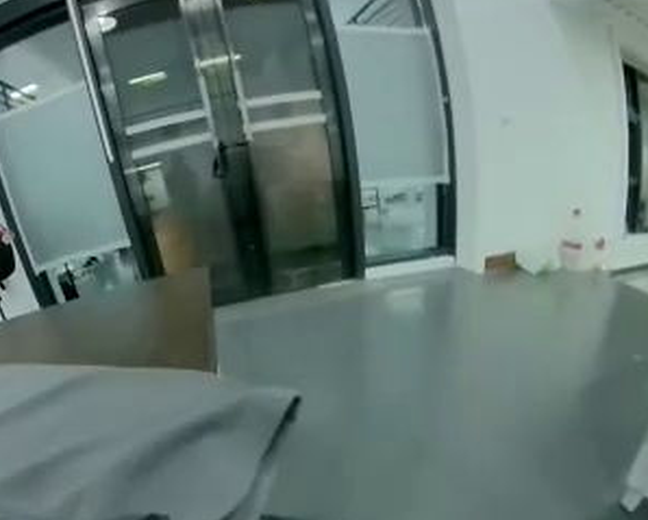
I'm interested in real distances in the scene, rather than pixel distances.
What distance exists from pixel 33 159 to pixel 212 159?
51.76 inches

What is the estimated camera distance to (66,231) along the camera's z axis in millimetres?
1994

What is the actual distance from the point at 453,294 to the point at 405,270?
56.0 cm

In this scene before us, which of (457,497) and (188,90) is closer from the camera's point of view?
(457,497)

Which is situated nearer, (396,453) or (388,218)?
(396,453)

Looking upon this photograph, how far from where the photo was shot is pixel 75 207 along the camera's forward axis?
1.993 m

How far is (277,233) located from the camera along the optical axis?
98.99 inches

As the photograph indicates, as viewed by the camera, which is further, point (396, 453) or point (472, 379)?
point (472, 379)

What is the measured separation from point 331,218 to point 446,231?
107.6 cm

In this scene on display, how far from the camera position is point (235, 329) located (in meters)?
2.055

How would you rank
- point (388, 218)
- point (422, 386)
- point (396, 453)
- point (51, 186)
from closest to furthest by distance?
point (396, 453) → point (422, 386) → point (51, 186) → point (388, 218)

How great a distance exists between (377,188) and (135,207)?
1.817 metres

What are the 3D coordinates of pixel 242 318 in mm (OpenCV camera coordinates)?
(-550, 393, 2212)

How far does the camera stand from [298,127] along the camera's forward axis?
241.3 centimetres

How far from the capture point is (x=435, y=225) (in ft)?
10.021

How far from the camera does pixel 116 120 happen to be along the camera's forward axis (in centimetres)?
197.1

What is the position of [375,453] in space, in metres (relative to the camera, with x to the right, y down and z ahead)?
(0.207, 0.624, 1.010)

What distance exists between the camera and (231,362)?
166.9cm

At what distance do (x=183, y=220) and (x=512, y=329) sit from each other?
2200mm

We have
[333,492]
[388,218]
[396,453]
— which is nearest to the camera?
[333,492]

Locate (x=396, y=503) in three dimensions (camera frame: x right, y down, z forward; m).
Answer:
(0.263, 0.679, 0.824)

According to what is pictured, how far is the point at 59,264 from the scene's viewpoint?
2009mm

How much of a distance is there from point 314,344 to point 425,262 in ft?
4.887
